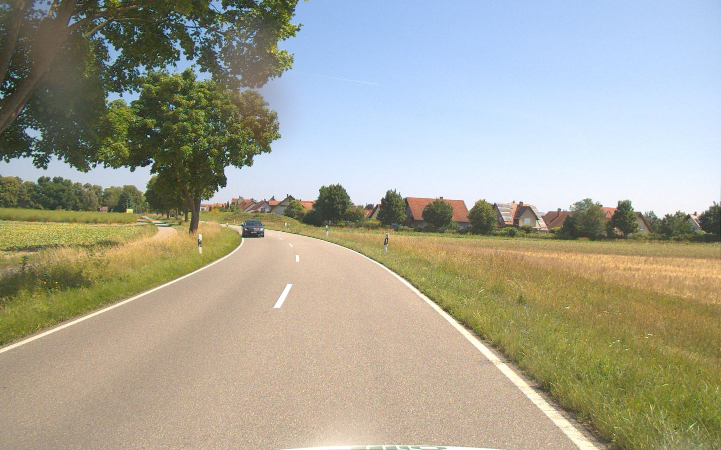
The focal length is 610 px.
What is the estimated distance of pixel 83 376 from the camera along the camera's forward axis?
5.95m

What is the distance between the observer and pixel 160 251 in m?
22.2

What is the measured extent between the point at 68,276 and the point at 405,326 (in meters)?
8.69

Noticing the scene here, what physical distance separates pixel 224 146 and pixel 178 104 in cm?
360

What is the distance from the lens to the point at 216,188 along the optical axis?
39.3 m

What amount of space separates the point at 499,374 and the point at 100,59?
12.0 m

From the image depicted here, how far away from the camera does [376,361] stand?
6.65 metres

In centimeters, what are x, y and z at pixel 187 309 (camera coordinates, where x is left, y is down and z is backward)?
(305, 144, -1035)

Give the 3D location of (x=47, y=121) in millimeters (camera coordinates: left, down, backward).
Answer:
(7486, -2248, -14258)

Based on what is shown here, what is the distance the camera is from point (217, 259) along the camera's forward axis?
23878mm

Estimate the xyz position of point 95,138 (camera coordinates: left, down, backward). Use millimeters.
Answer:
(6895, -2021, -15442)

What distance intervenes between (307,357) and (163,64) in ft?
31.9

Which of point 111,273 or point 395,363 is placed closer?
point 395,363

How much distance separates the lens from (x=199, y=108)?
37.9 meters

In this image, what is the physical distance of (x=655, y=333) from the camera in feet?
26.6

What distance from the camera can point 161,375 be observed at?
6.05 m

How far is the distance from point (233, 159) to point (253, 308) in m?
27.8

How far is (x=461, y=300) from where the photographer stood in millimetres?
10385

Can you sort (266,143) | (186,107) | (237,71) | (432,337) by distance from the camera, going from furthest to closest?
(266,143) → (186,107) → (237,71) → (432,337)

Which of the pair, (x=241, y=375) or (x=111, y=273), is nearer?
(x=241, y=375)

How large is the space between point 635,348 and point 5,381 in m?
6.45

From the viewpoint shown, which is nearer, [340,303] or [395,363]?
[395,363]

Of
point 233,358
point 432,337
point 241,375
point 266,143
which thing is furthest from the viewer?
point 266,143
